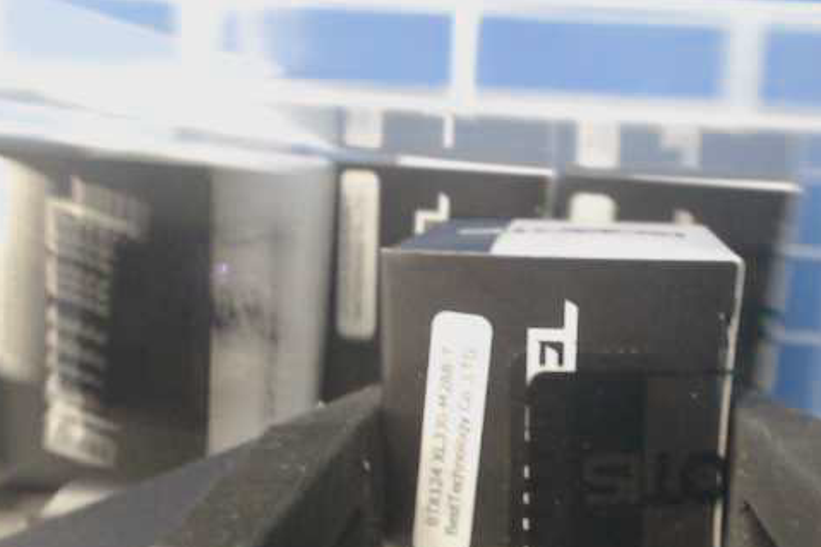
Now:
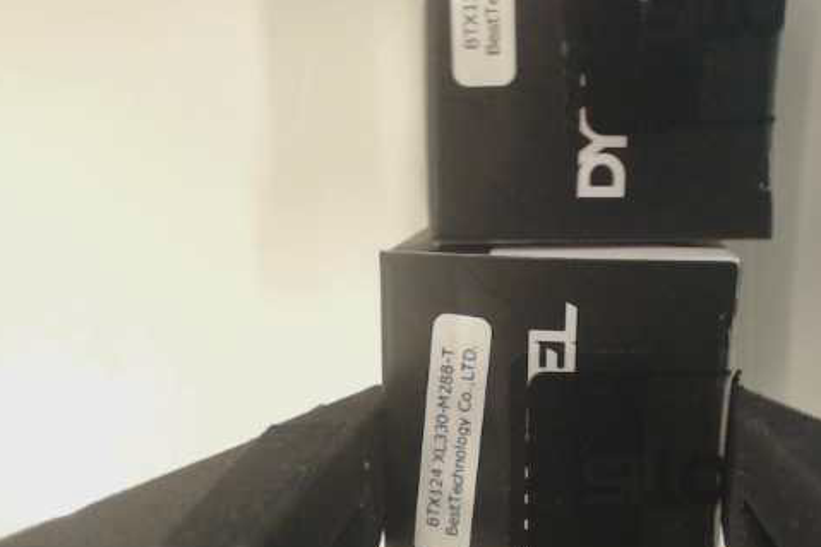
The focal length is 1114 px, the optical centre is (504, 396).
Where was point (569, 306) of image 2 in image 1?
moved
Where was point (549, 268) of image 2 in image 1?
moved
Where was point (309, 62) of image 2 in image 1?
out of view
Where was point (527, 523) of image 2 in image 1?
moved
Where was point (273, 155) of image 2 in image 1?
out of view
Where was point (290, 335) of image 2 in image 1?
out of view
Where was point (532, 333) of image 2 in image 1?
moved
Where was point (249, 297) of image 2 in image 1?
out of view
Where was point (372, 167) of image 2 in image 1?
out of view
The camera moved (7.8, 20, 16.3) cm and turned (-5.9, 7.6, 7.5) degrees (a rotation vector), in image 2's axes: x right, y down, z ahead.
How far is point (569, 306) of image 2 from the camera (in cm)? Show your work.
Same point in image 1: it moved, so can't triangulate
Depth by eye ≈ 14.4 cm
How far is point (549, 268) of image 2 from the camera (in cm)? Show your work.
Same point in image 1: it moved, so can't triangulate
Depth by eye ≈ 14.4 cm
